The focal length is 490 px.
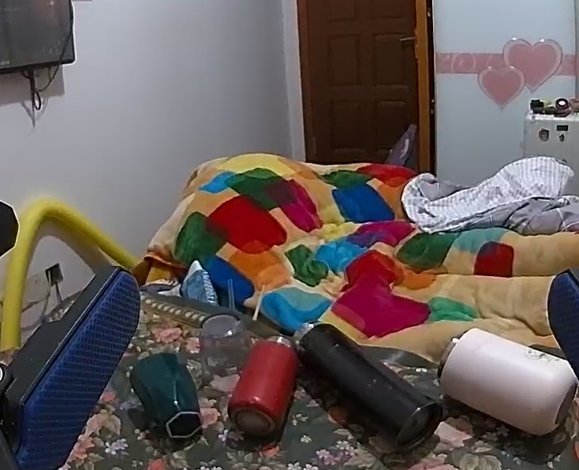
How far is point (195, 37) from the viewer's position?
7.170 ft

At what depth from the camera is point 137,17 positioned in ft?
5.939

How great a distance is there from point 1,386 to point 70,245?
1749mm

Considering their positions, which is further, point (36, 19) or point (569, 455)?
point (36, 19)

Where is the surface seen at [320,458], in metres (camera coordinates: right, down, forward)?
(0.027, 0.239, 0.479)

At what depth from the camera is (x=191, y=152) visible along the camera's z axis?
2292 mm

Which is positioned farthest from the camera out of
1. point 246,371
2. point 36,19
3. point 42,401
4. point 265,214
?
point 36,19

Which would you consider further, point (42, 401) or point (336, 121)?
point (336, 121)

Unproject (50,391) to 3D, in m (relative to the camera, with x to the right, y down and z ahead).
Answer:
(-0.046, 0.032, 0.084)

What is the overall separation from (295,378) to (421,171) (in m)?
1.951

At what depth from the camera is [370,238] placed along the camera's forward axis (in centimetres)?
111.5

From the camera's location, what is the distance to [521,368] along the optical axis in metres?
0.439

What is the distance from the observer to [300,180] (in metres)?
1.278

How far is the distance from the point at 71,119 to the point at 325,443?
149.7 cm

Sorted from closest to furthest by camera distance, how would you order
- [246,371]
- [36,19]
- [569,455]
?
[569,455]
[246,371]
[36,19]

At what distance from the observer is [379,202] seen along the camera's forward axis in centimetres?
128.7

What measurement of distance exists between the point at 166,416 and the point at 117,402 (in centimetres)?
15.6

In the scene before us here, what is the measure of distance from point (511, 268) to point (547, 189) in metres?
0.363

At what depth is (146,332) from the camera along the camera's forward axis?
90.6cm

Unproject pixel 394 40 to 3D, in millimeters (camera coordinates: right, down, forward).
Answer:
(635, -1180, 2768)

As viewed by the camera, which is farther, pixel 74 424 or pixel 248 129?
pixel 248 129

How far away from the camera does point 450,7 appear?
2.036 metres

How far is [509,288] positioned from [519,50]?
1629 mm
